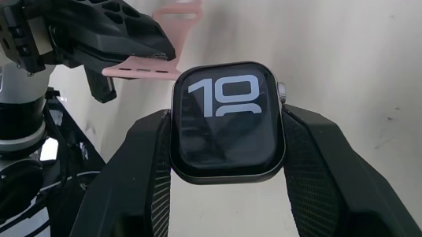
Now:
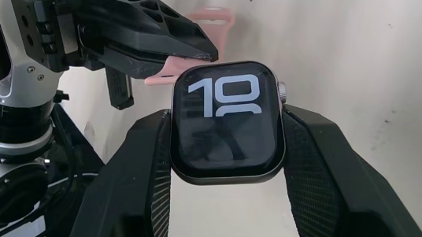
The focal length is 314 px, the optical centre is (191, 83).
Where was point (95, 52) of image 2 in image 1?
[67, 52]
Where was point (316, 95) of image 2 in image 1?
[293, 89]
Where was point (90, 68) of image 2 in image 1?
[69, 66]
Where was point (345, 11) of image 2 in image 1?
[319, 4]
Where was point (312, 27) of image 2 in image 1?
[289, 21]
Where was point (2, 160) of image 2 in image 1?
out of view
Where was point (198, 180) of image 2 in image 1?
on the gripper
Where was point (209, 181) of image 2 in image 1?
on the gripper
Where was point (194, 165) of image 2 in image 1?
on the gripper
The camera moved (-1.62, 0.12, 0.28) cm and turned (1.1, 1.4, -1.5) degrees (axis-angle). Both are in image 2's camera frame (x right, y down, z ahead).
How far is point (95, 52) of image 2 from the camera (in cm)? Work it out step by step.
Match in image 1: (67, 52)
Lens distortion: small
With the camera's turn undone = (67, 52) rotated by (-1.1, -1.4, 1.5) degrees = (59, 54)
Shift in x = 59 - 95 = -36 px
Pixels from centre = 59 - 191 = -132 px
Depth = (focal length * move right - pixels from centre * move ahead) / shift = (314 * (-1.62) - (-132) * 0.28) / (-36) = (-508.68 - (-36.96)) / (-36) = -471.72 / (-36) = 13.1 cm
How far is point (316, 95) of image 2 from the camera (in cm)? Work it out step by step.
Match in image 1: (293, 89)
Lens distortion: small
With the camera's turn undone = (293, 89) rotated by (-1.1, -1.4, 1.5) degrees = (284, 98)
Shift in x = 284 - 316 = -32 px
Pixels from centre = 284 - 191 = 93 px
Depth = (focal length * move right - pixels from centre * move ahead) / shift = (314 * (-1.62) - 93 * 0.28) / (-32) = (-508.68 - 26.04) / (-32) = -534.72 / (-32) = 16.7 cm
